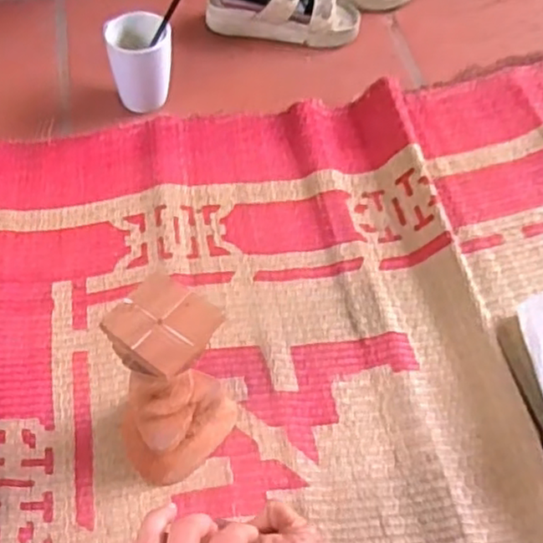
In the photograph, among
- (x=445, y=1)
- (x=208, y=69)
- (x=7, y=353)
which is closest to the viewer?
(x=7, y=353)

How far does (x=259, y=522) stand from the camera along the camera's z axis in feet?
1.691

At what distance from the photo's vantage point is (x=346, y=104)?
3.155 feet

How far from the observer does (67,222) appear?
0.801 m

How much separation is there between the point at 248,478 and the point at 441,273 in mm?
334

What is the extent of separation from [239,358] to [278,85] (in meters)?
0.452

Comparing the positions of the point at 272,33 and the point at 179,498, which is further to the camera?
the point at 272,33

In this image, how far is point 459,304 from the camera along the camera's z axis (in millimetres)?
759

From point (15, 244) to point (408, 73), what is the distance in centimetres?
61.1

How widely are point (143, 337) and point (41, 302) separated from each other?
25.6cm

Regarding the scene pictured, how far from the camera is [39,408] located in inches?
25.11

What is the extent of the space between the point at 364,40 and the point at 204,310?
0.654m

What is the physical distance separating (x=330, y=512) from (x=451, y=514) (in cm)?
11.4

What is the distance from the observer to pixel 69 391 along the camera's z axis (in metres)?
0.660

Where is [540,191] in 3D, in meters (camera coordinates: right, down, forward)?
(0.333, -0.094, 0.893)

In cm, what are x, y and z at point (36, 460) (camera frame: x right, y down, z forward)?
(-23.5, 18.8, 60.6)

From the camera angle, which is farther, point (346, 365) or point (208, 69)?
point (208, 69)

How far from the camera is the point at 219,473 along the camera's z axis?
2.046 ft

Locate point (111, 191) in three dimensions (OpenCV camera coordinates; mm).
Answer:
(-207, -101, 841)

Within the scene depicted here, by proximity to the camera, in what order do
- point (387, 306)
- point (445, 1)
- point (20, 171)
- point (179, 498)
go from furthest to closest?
point (445, 1) > point (20, 171) > point (387, 306) > point (179, 498)

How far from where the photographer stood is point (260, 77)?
3.270 feet

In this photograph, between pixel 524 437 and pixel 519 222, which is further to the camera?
pixel 519 222

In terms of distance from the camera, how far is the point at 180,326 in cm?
53.0
